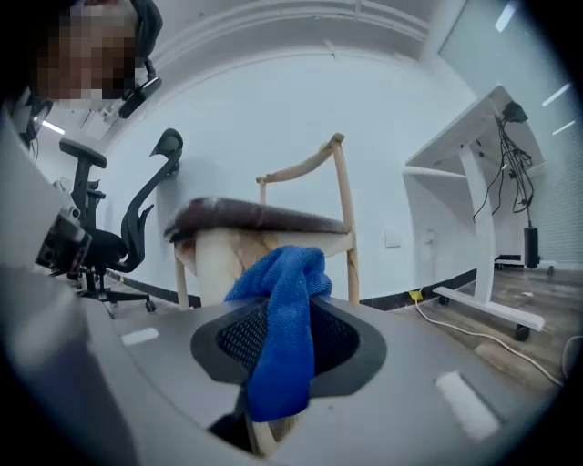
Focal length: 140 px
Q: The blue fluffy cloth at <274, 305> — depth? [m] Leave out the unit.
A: 0.09
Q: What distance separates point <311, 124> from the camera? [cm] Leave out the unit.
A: 70
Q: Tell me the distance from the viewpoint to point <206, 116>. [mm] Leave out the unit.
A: 819
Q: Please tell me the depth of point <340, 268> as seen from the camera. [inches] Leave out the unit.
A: 24
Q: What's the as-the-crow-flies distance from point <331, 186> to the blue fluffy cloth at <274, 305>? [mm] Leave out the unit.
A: 662
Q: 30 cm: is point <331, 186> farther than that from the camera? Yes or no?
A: Yes.
